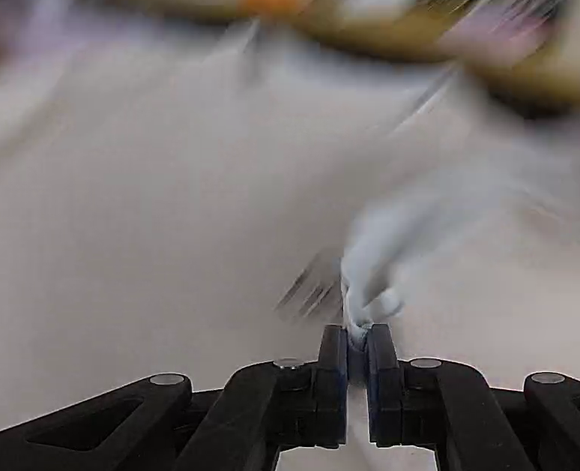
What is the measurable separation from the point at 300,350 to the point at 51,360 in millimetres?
122

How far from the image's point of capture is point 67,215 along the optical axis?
32.1 cm

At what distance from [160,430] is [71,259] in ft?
0.79

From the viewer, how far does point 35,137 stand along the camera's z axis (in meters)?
0.38

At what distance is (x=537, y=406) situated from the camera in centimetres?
7.7

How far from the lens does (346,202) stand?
0.32m

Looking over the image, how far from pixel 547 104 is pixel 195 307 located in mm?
282

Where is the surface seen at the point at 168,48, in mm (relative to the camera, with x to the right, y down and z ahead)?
(-108, -160, 459)

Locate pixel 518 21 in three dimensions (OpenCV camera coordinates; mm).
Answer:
(176, -167, 386)

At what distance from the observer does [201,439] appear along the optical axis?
0.239 feet

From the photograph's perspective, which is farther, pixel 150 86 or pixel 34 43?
pixel 34 43

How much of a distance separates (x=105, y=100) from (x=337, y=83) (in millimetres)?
179

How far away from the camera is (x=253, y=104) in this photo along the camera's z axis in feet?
1.25

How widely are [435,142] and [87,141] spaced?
23.7 centimetres

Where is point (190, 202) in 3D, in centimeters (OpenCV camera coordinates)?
(-5.8, -1.8, 32.0)

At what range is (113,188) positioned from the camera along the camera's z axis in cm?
33.4

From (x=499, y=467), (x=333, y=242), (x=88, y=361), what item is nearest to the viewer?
(x=499, y=467)

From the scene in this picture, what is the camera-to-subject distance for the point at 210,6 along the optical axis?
47.8 cm

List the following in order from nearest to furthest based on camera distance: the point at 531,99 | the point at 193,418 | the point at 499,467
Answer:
the point at 499,467 < the point at 193,418 < the point at 531,99

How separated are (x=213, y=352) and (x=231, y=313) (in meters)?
0.02

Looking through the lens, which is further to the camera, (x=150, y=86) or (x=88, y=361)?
(x=150, y=86)

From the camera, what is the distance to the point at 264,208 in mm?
314

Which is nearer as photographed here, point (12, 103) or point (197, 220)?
point (197, 220)
